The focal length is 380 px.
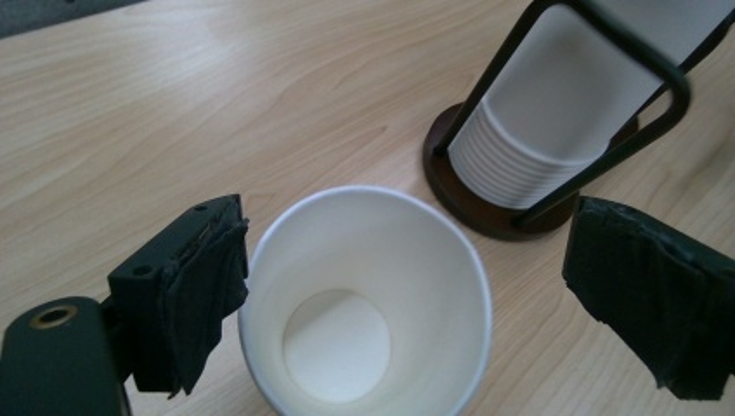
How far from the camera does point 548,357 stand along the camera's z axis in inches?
7.99

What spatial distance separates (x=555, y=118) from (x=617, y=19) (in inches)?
2.00

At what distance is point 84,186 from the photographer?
0.203m

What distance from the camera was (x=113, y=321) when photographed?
64mm

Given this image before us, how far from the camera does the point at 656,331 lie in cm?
6.9

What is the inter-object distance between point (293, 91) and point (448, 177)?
12.2 centimetres

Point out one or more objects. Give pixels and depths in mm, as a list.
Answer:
- single upright paper cup (364, 300): 197 mm

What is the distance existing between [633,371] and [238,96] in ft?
0.953

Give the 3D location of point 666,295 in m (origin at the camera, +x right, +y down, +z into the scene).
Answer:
(0.053, 0.016, 0.066)

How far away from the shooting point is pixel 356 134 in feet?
0.831

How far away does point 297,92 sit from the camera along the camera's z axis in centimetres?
26.1

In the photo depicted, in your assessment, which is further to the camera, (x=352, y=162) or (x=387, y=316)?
(x=352, y=162)

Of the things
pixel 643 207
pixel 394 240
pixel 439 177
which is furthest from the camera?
pixel 643 207

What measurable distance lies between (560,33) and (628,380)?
18.6cm

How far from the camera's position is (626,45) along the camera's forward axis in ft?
0.408

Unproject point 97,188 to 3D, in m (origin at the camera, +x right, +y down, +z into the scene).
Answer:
(-0.147, -0.011, 0.204)

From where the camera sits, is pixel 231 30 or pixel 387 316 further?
pixel 231 30

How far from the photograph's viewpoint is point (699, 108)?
13.34 inches
